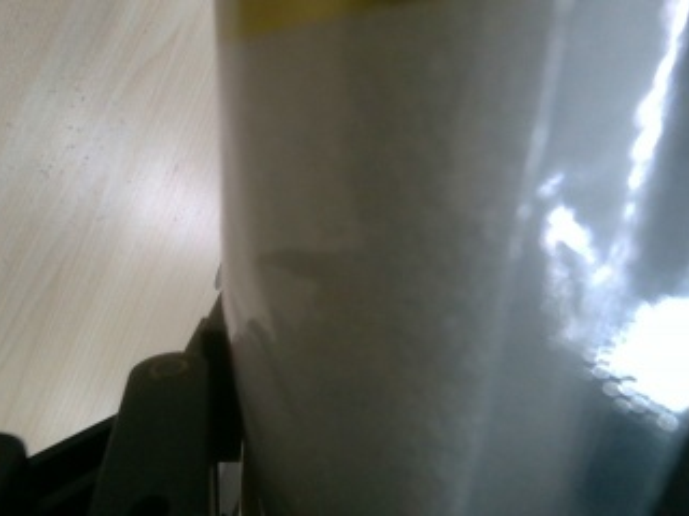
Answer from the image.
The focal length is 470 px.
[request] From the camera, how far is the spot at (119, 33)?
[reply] 0.208 meters.
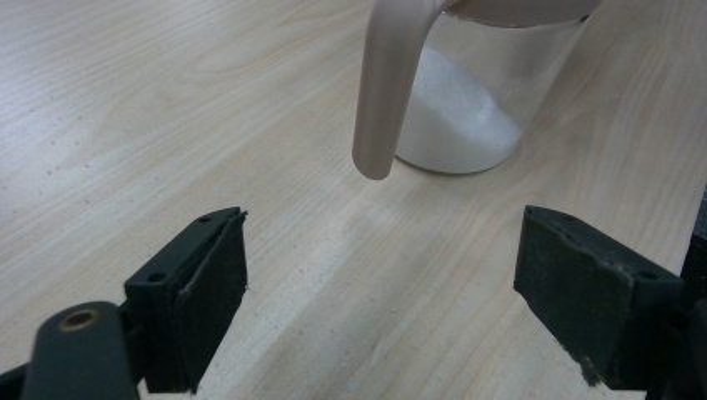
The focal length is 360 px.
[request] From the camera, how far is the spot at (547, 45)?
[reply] 0.129 meters.
